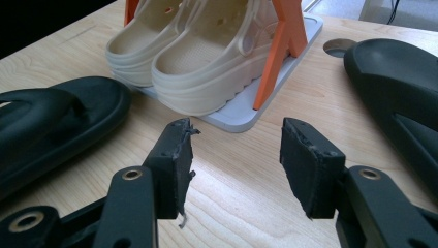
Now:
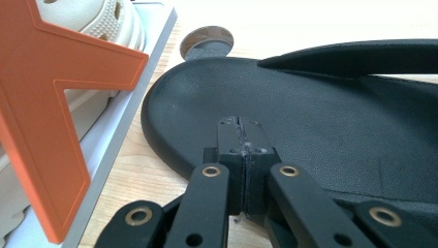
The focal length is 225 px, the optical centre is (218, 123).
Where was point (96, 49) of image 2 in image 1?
[300, 26]
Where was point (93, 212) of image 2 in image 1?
[265, 108]
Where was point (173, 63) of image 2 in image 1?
[317, 53]
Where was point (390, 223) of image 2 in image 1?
out of view
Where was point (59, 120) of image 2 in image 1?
[283, 50]
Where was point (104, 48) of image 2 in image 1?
[301, 28]
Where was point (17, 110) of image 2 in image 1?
[282, 35]
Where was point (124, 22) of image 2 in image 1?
hidden
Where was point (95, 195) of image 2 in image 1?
[269, 100]
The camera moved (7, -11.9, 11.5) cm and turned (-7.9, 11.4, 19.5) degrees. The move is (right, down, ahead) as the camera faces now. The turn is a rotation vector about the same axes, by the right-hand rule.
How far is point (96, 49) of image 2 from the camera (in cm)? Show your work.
In image 1: (300, 26)
Lens distortion: small
With the camera's turn undone = (300, 26) rotated by (7.9, -11.4, -19.5) degrees = (214, -24)
Disparity in x = 214 - 96 = 118 px
Pixels from centre = 214 - 218 = -4 px
Depth = (focal length * move right - pixels from centre * move ahead) / disparity = (225 * 7 - (-4) * 11.5) / 118 = (1575 - (-46)) / 118 = 1621 / 118 = 13.7 cm
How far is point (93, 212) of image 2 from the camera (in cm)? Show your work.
In image 1: (265, 108)
Lens distortion: small
With the camera's turn undone = (265, 108) rotated by (7.9, -11.4, -19.5) degrees = (208, 70)
Disparity in y = 70 - 212 = -142 px
Pixels from centre = 70 - 123 = -53 px
Depth = (focal length * move down - pixels from centre * move ahead) / disparity = (225 * (-11.9) - (-53) * 11.5) / (-142) = (-2677.5 - (-609.5)) / (-142) = -2068 / (-142) = 14.6 cm
